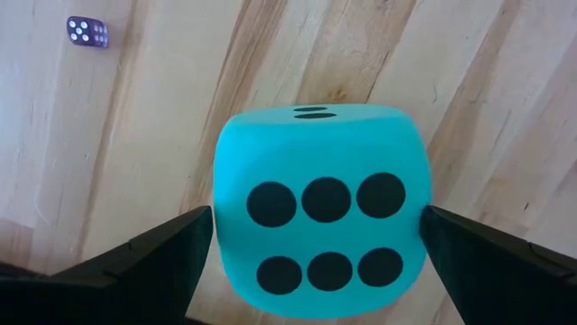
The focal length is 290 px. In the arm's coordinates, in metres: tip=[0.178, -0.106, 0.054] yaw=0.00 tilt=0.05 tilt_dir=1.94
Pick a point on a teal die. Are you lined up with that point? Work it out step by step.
Teal die: pixel (323, 177)
Spot straight below the gripper: (318, 215)
Gap right in the picture ≈ 0.001 m
Gap up in the picture ≈ 0.019 m
Picture right, in the arm's axes = (cos(yaw), sin(yaw)) = (cos(0.00), sin(0.00)) = (1.000, 0.000)
Picture up, in the arm's axes = (-sin(yaw), cos(yaw)) = (0.000, 1.000)
Move = gap right · picture right + gap up · picture up = 0.001 · (1.000, 0.000) + 0.019 · (0.000, 1.000) = (0.001, 0.019) m
Target = tip + move = (0.178, -0.106) + (0.001, 0.019) = (0.179, -0.087) m
Length of the move = √(0.001² + 0.019²) = 0.019 m
Lined up (within 0.02 m)? 0.019 < 0.02, so yes
